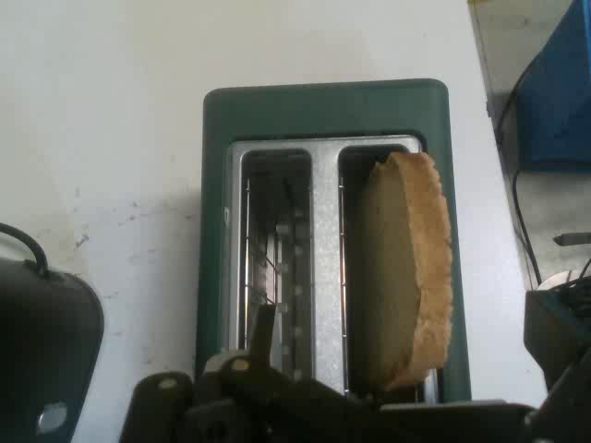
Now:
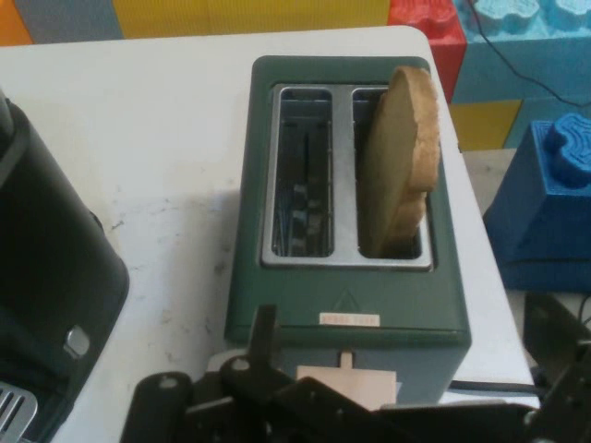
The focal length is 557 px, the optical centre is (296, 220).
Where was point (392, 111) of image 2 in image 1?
[390, 213]
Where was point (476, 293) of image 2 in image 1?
[497, 311]
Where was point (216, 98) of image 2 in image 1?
[181, 49]
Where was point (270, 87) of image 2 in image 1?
[227, 143]
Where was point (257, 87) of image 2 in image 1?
[211, 145]
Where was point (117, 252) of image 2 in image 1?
[85, 277]
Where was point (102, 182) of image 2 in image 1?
[57, 183]
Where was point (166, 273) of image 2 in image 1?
[143, 302]
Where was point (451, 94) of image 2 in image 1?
out of view
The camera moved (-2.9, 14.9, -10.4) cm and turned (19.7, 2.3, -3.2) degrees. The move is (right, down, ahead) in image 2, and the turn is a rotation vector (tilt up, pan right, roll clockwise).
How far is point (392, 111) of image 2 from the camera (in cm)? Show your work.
Same point in image 1: (390, 213)
Lens distortion: small
Corrected for the turn = (390, 213) rotated by (-19.7, -2.3, 3.2) degrees = (366, 416)
Disparity in y = 416 − 111 = 305 px
Pixels from centre = 416 − 220 = 196 px
Depth = (focal length × move down − pixels from centre × move ahead) / disparity = (557 × 14.9 − 196 × (-10.4)) / 305 = (8299.3 − (-2038.4)) / 305 = 10337.7 / 305 = 33.9 cm
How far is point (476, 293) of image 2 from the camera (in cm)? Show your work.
Same point in image 1: (497, 311)
Lens distortion: small
Corrected for the turn = (497, 311) rotated by (-19.7, -2.3, 3.2) degrees = (485, 538)
Disparity in y = 538 − 293 = 245 px
Pixels from centre = 538 − 220 = 318 px
Depth = (focal length × move down − pixels from centre × move ahead) / disparity = (557 × 14.9 − 318 × (-10.4)) / 245 = (8299.3 − (-3307.2)) / 245 = 11606.5 / 245 = 47.4 cm
